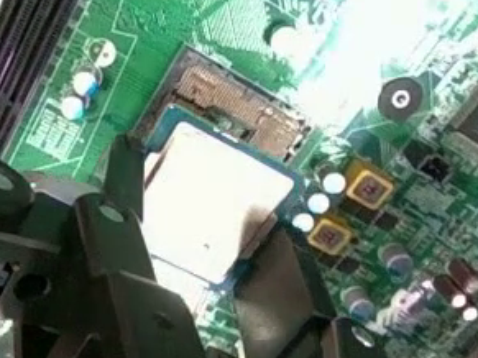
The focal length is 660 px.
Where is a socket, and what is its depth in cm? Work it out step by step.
Pixel: (232, 107)
Edges: (158, 87), (287, 160)
Apparent size = √((287 - 158)² + (160 - 87)²) = 148 px
True size ≈ 4.2 cm
Distance from the camera = focal length · true size / apparent size = 660 · 4.2 / 148 = 18.7 cm
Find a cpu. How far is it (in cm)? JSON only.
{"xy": [204, 206], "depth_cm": 15.1}
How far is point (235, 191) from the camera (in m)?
0.150
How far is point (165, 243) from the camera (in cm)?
15.5
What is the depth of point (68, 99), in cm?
17.1
